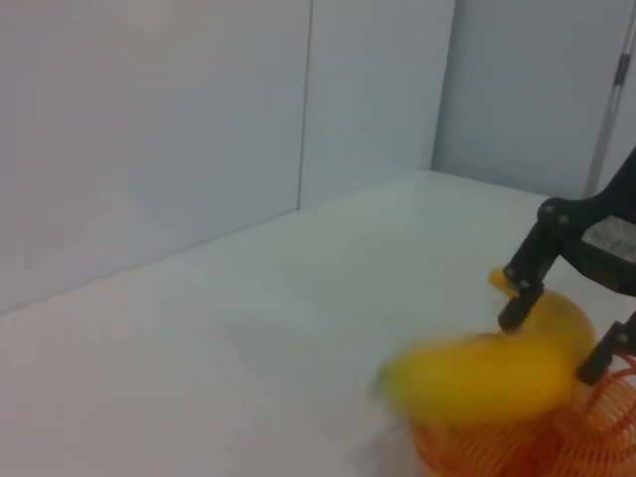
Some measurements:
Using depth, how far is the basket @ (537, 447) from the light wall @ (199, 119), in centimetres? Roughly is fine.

40

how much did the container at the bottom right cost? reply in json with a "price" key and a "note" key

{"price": null, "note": "can't tell the price from a photo"}

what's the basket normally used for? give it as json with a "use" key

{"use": "holding or carrying things"}

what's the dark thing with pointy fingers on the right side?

a robot gripper

